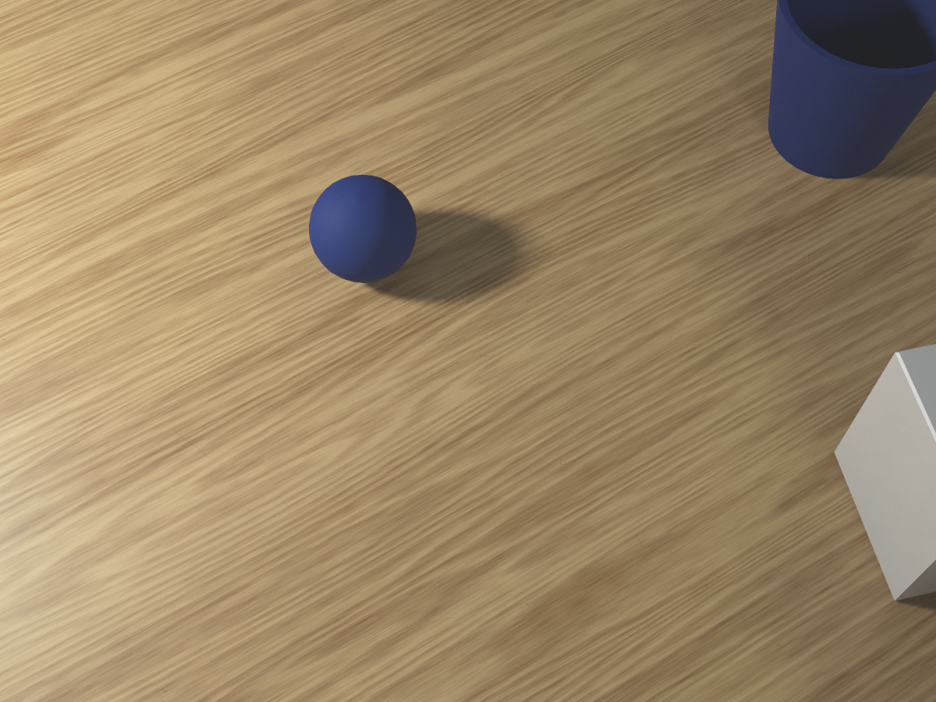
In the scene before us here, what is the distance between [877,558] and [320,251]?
0.771ft

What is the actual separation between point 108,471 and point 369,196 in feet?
0.470

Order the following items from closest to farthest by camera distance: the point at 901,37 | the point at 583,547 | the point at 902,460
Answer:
the point at 902,460
the point at 583,547
the point at 901,37

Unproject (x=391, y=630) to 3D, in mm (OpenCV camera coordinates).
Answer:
(-27, 98, 409)

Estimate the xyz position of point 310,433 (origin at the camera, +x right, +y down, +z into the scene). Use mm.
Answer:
(-60, 31, 446)

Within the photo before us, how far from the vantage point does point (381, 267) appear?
45.4 centimetres

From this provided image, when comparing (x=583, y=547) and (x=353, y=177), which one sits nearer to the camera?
(x=583, y=547)

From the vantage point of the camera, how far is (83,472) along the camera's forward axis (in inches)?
17.36

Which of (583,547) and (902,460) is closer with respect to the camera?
(902,460)

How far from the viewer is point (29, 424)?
45.1 centimetres

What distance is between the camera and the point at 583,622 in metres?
0.408

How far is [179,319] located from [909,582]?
0.291 metres

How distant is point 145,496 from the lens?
1.429 ft

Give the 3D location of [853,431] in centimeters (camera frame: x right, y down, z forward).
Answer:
(13.6, 2.9, 41.4)

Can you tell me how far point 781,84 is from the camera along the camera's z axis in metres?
0.469

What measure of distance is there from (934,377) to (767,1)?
0.252 m

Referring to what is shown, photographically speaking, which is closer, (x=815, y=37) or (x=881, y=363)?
(x=881, y=363)

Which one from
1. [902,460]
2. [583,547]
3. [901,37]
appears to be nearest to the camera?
[902,460]

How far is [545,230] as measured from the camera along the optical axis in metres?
0.488

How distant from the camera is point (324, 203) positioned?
451mm

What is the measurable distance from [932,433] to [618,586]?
0.397 ft

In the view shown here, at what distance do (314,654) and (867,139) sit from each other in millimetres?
291

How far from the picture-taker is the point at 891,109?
1.466ft
